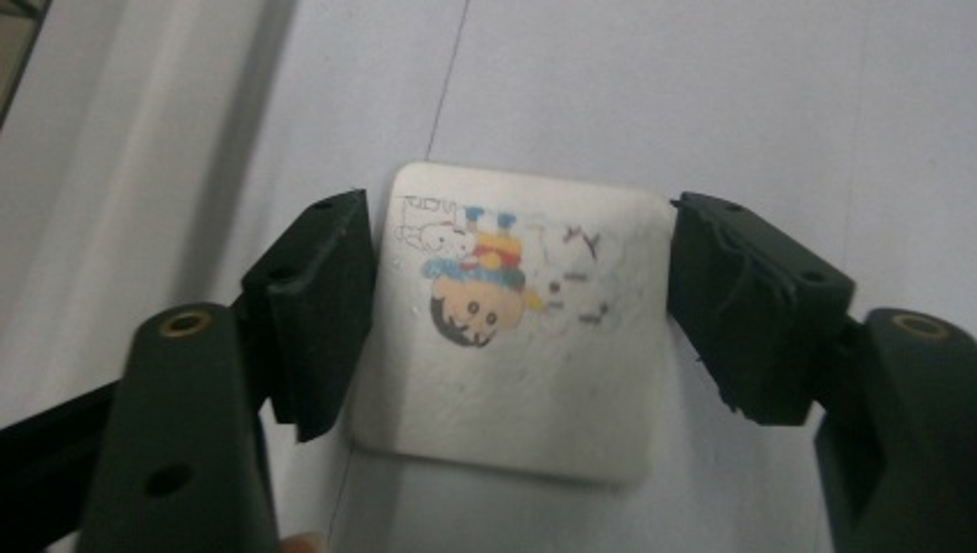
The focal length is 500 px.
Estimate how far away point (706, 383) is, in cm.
10.1
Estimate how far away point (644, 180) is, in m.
0.108
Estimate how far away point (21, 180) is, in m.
0.109
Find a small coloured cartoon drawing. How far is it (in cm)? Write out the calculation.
Pixel: (482, 296)
Edge pixels: (431, 290), (519, 263)
Span in the image = sqrt((519 - 431)^2 + (290 - 263)^2) = 92 px
Physical span: about 1.6 cm
Distance = focal length * physical span / span in the image = 500 * 1.6 / 92 = 8.7 cm
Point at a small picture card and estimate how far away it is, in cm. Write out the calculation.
Pixel: (517, 353)
Edge pixels: (376, 301), (668, 343)
Span in the image = sqrt((668 - 376)^2 + (343 - 301)^2) = 295 px
Physical span: about 5.2 cm
Distance = focal length * physical span / span in the image = 500 * 5.2 / 295 = 8.8 cm
